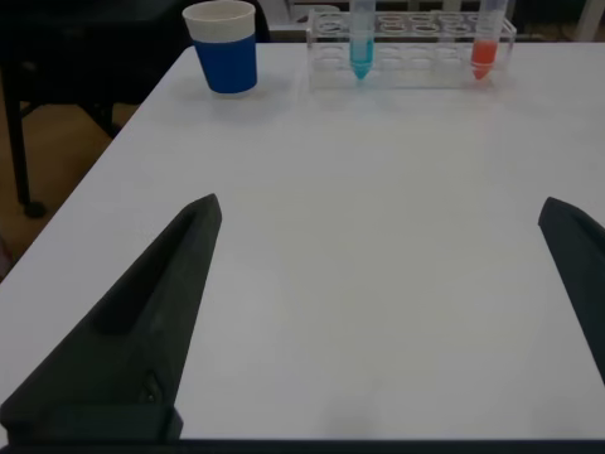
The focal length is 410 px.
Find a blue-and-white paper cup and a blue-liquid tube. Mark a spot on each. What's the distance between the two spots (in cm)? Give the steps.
Blue-and-white paper cup: at (227, 75), depth ≈ 46.2 cm
Blue-liquid tube: at (362, 44), depth ≈ 46.5 cm
Gap across the image ≈ 15.8 cm
Depth gap = 46.5 - 46.2 = 0.3 cm
Total distance = sqrt(gap across the image^2 + depth gap^2) = sqrt(15.8^2 + 0.3^2) = 15.8 cm
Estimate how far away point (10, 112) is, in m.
1.123
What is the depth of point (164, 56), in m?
0.968
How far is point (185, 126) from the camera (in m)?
0.438
